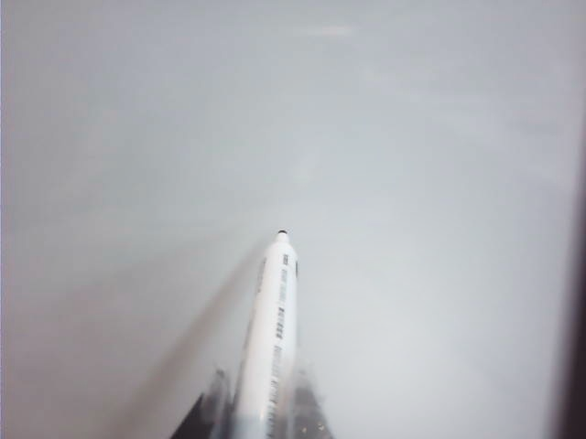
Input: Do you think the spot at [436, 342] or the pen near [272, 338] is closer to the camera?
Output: the pen near [272, 338]
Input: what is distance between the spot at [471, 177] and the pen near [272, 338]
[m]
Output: around 0.142 m
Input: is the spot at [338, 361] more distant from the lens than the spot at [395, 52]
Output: yep
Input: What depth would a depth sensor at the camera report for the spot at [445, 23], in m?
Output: around 0.183 m
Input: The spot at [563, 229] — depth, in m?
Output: around 0.212 m
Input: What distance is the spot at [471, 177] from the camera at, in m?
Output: around 0.206 m
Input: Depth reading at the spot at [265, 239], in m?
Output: around 0.224 m
